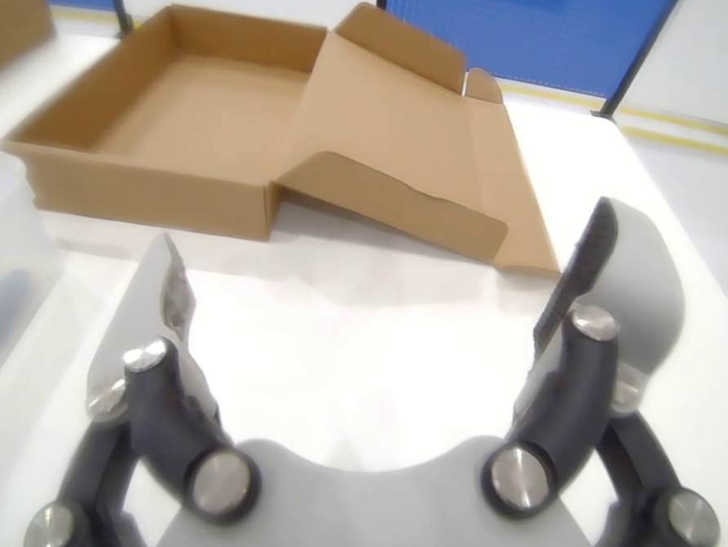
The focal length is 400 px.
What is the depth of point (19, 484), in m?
0.205
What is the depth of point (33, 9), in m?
0.500
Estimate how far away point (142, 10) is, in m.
2.288
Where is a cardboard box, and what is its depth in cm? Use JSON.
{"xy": [205, 114], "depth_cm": 45.6}
